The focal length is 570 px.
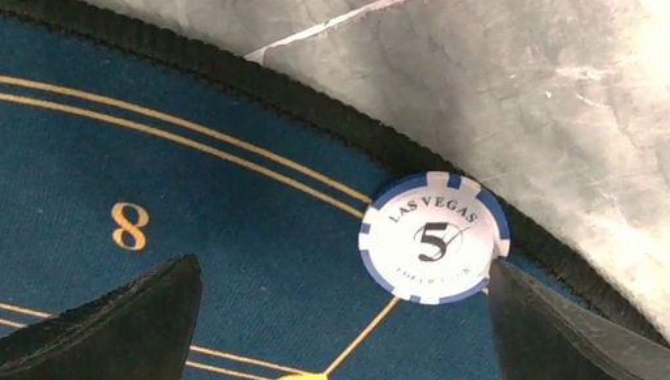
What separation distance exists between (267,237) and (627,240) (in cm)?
10.0

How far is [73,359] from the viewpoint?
3.46 inches

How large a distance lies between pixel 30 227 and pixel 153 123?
5.6cm

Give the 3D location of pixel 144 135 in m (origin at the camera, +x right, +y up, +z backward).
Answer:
(-0.050, 0.014, -0.151)

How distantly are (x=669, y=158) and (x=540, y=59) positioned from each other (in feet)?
0.143

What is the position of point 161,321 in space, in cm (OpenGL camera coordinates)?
(-3.7, -2.9, -12.3)

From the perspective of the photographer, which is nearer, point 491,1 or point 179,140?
point 491,1

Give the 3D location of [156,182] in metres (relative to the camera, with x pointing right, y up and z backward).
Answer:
(-0.049, 0.002, -0.157)

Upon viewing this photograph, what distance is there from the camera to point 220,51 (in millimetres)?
142

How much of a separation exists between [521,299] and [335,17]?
3.04 inches

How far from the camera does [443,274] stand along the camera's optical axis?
153 millimetres

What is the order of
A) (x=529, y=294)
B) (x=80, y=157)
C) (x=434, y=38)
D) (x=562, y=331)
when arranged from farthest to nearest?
(x=80, y=157) → (x=434, y=38) → (x=529, y=294) → (x=562, y=331)

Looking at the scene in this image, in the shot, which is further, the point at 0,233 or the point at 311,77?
the point at 0,233

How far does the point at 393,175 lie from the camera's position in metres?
0.147

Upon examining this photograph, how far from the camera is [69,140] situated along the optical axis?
154 mm

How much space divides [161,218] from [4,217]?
4.8 centimetres

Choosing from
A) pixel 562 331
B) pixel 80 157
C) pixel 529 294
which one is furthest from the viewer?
pixel 80 157

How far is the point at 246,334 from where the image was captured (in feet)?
0.586

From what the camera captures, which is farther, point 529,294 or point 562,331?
point 529,294

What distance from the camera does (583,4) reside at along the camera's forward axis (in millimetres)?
126

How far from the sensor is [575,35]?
129 millimetres

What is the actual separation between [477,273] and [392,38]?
2.60 inches

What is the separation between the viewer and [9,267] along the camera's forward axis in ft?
0.586
